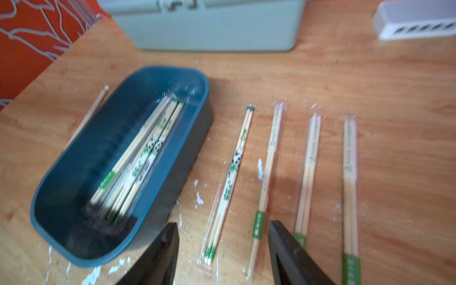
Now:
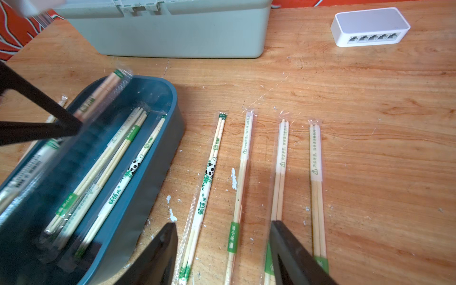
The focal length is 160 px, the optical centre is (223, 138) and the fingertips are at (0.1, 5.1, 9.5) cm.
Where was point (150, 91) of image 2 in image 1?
[182, 81]
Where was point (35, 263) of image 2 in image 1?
[82, 227]
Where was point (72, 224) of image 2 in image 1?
[112, 197]
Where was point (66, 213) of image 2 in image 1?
[106, 187]
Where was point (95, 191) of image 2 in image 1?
[131, 170]
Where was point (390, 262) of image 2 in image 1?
[435, 271]
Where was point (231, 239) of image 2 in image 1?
[256, 226]
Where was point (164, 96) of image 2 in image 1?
[196, 86]
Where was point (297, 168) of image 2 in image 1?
[328, 164]
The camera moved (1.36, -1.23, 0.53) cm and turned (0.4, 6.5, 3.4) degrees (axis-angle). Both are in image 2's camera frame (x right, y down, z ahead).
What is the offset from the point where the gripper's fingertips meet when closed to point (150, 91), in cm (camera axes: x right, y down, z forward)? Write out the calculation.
Same point in image 1: (182, 81)
Lens distortion: small
Without the rotation = (182, 81) rotated by (-0.4, -6.5, -3.4) degrees = (159, 83)
Shift in x = 159 − 150 = 9 px, too small to triangulate
Estimated depth ≈ 25.4 cm
Right of the camera ≈ -11.6 cm
Down from the camera ≈ -7.1 cm
Offset = (right, down, depth) − fingertips = (-11.6, -7.1, 25.4) − (0.1, 5.1, 9.5) = (-11.7, -12.2, 15.9) cm
Would the fingertips close on that exact spot? no
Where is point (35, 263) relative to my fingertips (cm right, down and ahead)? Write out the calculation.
Same point in image 1: (82, 227)
Lens distortion: small
Without the rotation = (82, 227) rotated by (-0.4, -6.5, -3.4) degrees = (52, 249)
Shift in x = 52 − 35 = 17 px
Pixels from centre = 52 − 223 = -171 px
Depth = (focal length × move right − pixels from centre × move ahead) ÷ shift = (160 × 1.36 − (-171) × 0.53) ÷ 17 = (217.6 − (-90.63)) ÷ 17 = 308.23 ÷ 17 = 18.1 cm
Right of the camera ≈ -21.4 cm
Down from the camera ≈ 13.2 cm
Offset = (right, down, depth) − fingertips = (-21.4, 13.2, 18.1) − (0.1, 5.1, 9.5) = (-21.5, 8.1, 8.6) cm
Would the fingertips close on that exact spot? no
